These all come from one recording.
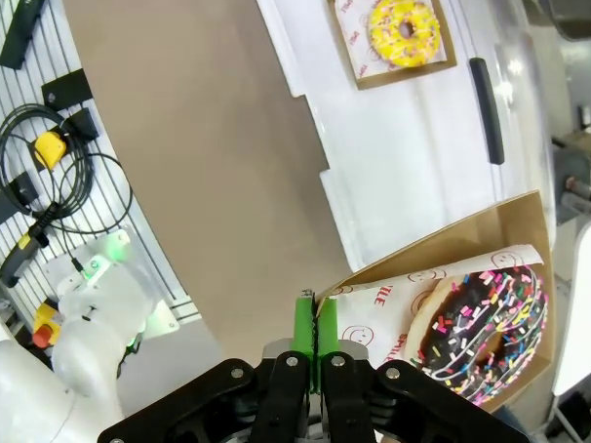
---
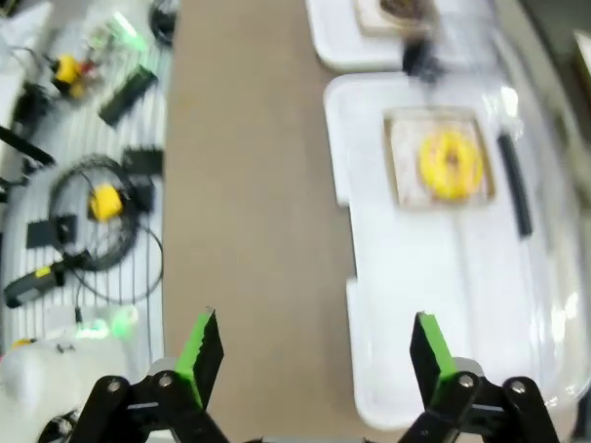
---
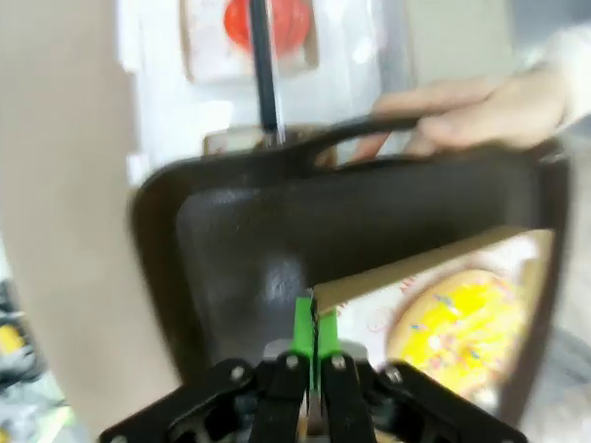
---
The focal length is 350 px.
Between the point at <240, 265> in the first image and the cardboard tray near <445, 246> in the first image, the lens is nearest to the cardboard tray near <445, 246> in the first image.
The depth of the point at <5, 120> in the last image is 33 centimetres.
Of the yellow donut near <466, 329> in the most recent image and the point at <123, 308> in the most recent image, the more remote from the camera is the point at <123, 308> in the most recent image.
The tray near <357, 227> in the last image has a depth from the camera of 22 centimetres.
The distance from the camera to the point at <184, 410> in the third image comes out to 8 centimetres.
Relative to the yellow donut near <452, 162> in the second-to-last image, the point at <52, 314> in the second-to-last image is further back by 14 centimetres.
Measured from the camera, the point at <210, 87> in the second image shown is 53 centimetres away.
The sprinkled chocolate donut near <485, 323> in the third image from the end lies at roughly 16 centimetres from the camera.
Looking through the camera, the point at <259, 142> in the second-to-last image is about 50 centimetres away.
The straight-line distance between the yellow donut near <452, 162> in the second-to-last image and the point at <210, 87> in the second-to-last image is 38 centimetres.
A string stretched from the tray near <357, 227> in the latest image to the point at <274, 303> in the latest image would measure 7 centimetres.
